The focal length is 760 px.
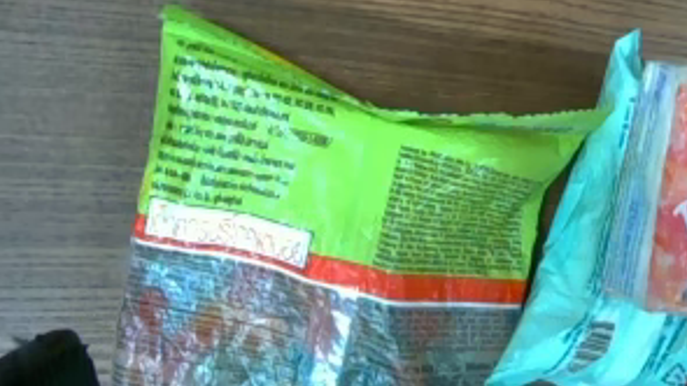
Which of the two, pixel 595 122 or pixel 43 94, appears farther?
pixel 43 94

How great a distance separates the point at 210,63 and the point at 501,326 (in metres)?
0.12

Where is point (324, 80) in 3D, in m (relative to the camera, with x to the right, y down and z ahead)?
(-0.006, -0.038, 0.258)

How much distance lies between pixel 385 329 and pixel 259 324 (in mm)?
38

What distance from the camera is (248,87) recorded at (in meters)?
0.23

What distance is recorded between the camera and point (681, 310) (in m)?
0.21

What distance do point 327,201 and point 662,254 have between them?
10.1cm

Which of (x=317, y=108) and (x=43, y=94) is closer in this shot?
(x=317, y=108)

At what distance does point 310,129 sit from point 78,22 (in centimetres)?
8.2

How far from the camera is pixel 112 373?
0.27m

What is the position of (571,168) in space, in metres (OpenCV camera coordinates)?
(0.079, -0.008, 0.255)

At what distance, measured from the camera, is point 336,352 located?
0.807ft

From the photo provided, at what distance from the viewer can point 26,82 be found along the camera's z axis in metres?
0.25

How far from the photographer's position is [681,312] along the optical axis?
0.21m

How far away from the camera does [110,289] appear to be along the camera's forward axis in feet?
0.86

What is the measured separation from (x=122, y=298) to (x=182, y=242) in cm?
3.5

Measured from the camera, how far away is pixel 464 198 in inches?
9.43

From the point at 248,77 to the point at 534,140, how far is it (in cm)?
9.0

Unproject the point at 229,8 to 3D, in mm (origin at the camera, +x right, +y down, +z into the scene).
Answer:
(-36, -61, 251)

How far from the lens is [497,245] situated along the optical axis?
245 millimetres
